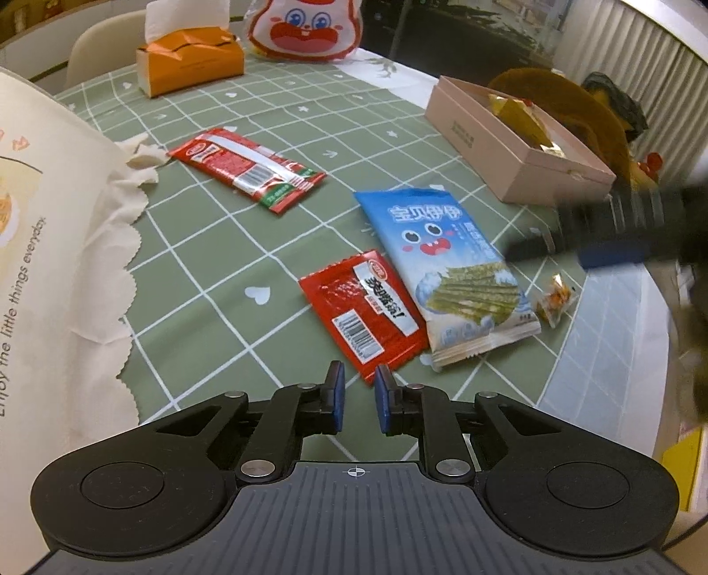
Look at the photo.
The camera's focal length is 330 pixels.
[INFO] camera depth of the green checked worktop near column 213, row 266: 0.198 m
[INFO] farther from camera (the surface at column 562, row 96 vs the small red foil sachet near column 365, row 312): The surface at column 562, row 96
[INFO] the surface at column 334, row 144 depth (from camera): 0.314 m
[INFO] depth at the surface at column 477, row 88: 0.387 m
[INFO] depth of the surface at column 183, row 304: 0.177 m
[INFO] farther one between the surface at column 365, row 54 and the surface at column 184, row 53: The surface at column 365, row 54
